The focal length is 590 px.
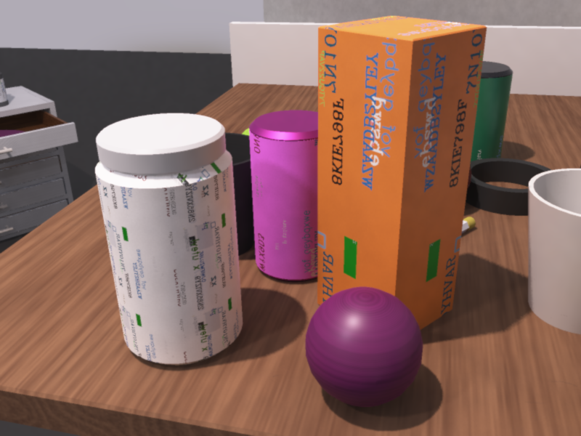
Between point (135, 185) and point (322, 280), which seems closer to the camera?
point (135, 185)

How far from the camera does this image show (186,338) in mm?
359

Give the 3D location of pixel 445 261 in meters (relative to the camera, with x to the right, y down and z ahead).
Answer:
(0.104, 0.029, 0.393)

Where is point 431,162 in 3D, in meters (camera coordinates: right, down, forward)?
(0.083, -0.033, 0.344)

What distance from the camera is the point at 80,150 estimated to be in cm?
283.5

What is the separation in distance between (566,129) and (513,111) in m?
0.10

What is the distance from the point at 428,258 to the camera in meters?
0.38

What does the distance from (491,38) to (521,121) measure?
0.19m

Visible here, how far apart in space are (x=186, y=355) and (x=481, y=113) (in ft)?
1.43

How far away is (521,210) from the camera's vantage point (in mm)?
558

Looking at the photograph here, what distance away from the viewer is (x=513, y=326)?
404 mm

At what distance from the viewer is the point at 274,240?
1.457 feet

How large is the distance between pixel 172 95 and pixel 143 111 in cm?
38.6

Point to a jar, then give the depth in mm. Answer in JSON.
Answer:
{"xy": [171, 235], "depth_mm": 327}

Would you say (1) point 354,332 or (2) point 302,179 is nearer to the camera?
(1) point 354,332

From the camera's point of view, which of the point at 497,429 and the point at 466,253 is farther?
the point at 466,253

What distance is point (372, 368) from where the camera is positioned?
30.3cm

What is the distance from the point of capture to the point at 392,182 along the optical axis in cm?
33.8
